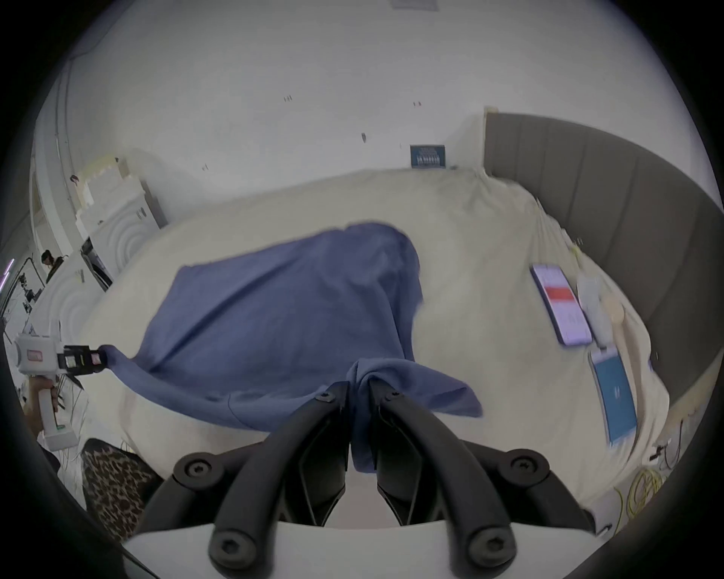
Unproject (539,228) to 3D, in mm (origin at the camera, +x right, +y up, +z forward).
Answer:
(421, 146, 383)

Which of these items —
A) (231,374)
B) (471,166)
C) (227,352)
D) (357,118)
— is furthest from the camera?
(471,166)

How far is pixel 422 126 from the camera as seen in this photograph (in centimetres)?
81.7

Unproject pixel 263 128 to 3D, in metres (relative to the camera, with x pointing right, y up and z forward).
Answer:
(-0.516, 0.842, 0.831)

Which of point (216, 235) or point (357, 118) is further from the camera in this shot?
point (357, 118)

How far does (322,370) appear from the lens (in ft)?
0.855

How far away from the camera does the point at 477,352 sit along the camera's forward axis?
247 mm

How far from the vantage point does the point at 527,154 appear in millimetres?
461

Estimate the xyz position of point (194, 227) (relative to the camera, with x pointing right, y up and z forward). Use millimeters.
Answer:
(-825, 307, 809)

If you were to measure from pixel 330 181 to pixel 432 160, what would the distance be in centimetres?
52.9

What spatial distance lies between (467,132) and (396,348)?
3.696 ft

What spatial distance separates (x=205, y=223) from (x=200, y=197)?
0.568 m

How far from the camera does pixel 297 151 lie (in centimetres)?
93.0

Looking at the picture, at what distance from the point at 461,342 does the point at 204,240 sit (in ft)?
2.760

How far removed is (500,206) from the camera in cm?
49.4

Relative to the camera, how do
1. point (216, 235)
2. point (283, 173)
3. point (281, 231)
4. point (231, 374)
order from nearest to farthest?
point (231, 374) → point (281, 231) → point (216, 235) → point (283, 173)

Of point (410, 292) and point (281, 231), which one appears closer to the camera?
point (410, 292)

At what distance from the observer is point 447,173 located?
0.773 m

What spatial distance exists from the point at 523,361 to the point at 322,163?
1.149 meters

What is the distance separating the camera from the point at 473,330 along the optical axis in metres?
0.269

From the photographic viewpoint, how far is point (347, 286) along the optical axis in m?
0.344

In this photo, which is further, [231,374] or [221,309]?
[221,309]

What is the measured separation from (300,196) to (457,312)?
721 millimetres
